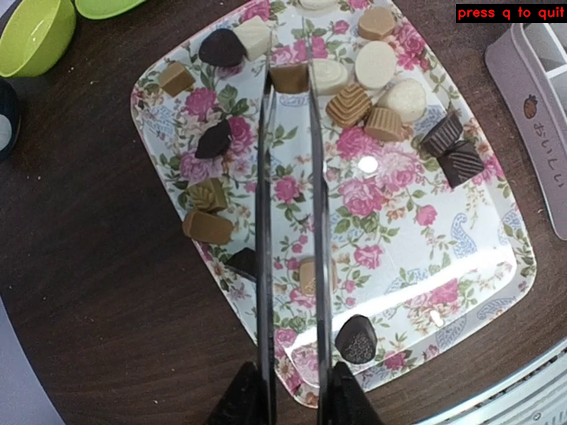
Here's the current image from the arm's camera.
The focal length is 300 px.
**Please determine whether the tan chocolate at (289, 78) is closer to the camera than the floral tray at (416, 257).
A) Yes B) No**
A

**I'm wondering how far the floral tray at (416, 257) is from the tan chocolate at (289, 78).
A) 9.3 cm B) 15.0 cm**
B

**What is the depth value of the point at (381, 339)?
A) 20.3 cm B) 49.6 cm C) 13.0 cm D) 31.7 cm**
A

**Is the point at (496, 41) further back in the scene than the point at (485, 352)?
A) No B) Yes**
A

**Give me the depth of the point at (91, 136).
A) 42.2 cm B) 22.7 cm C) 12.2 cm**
B

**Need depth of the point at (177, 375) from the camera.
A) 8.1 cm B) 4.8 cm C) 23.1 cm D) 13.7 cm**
C

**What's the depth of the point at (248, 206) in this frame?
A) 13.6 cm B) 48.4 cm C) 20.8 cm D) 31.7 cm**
C

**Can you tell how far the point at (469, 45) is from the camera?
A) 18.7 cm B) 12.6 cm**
A

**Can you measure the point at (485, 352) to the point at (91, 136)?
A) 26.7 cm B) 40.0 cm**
B

